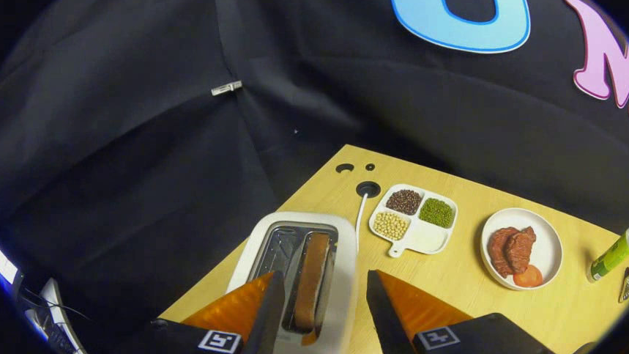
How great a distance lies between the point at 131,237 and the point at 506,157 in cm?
107.0

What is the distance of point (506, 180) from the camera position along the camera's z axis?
47.2 cm

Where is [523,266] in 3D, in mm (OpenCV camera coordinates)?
(370, 182, 275)

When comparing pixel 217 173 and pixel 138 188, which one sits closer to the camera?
pixel 138 188

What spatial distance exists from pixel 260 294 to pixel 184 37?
760 mm

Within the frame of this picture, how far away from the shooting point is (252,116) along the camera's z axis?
31.26 inches

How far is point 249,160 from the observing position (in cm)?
85.2

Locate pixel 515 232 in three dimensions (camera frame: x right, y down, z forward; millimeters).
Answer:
(386, 121, 330)

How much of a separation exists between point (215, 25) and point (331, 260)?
798mm

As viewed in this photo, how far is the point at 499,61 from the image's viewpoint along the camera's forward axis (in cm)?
31.8

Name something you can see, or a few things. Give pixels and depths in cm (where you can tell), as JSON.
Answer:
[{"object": "white divided tray", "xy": [419, 242], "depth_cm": 39.2}, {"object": "round white plate", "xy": [547, 242]}, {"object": "white toaster", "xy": [332, 341], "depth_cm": 15.6}, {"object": "wooden table", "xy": [474, 291], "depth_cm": 29.3}, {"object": "green bottle", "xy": [616, 253]}]

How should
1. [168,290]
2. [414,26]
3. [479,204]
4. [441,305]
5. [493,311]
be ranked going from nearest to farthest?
1. [441,305]
2. [493,311]
3. [414,26]
4. [479,204]
5. [168,290]

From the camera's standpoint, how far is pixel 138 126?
509mm

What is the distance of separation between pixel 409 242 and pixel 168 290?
85.0 centimetres

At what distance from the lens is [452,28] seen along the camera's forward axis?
33.0cm

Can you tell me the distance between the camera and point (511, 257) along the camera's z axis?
0.296 meters

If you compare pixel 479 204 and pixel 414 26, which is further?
pixel 479 204

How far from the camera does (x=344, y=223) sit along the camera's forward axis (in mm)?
257
